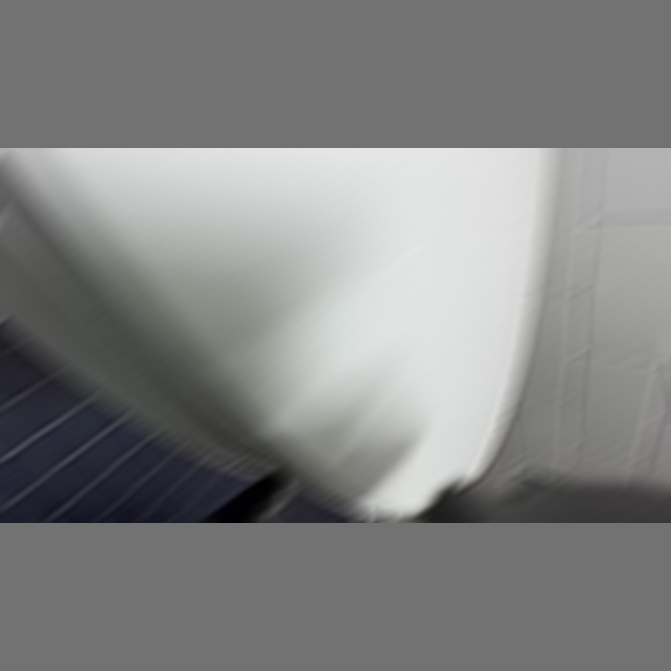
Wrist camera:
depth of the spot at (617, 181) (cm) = 31.4
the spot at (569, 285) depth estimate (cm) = 38.1
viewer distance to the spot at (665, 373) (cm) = 37.1
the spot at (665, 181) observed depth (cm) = 29.5
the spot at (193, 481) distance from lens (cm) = 61.9
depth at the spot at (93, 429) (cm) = 48.8
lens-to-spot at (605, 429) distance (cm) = 44.8
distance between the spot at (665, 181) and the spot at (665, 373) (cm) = 19.7
